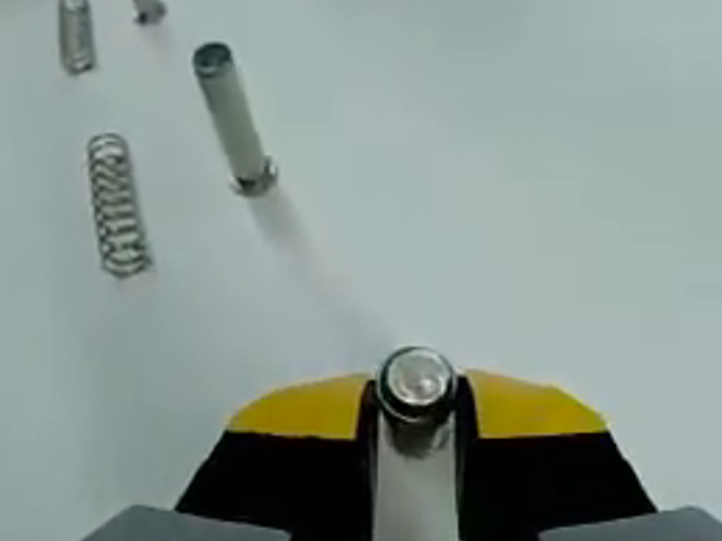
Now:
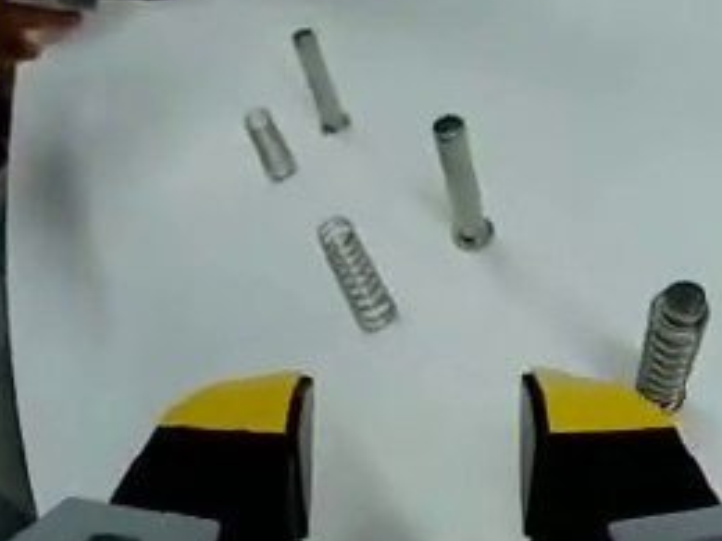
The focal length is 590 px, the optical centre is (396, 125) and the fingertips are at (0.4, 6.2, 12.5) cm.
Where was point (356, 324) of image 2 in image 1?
[104, 265]
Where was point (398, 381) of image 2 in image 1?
[142, 340]
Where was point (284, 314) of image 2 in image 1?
[41, 239]
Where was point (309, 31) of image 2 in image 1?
out of view
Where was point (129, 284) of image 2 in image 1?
out of view
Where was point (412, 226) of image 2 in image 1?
[194, 153]
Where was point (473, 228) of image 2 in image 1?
[251, 170]
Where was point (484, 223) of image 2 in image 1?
[267, 164]
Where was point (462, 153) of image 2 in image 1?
[231, 90]
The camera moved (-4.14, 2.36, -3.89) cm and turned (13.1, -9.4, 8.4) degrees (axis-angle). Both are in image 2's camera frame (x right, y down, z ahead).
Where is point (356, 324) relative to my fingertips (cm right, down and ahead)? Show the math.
Match in image 1: (104, 265)
Lens distortion: too large to triangulate
Estimated depth ≈ 21.4 cm
Right of the camera ≈ -1.5 cm
Down from the camera ≈ 7.5 cm
From the fingertips = (right, down, depth) - fingertips = (-1.5, 7.5, 21.4) - (0.4, 6.2, 12.5) = (-1.9, 1.3, 8.9) cm
Between the fingers? no
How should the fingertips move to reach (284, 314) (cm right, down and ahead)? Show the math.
Match in image 1: (41, 239)
Lens distortion: too large to triangulate
Estimated depth ≈ 22.4 cm
Right of the camera ≈ -4.5 cm
Down from the camera ≈ 7.6 cm
From the fingertips = (right, down, depth) - fingertips = (-4.5, 7.6, 22.4) - (0.4, 6.2, 12.5) = (-4.9, 1.4, 9.9) cm
Between the fingers? no
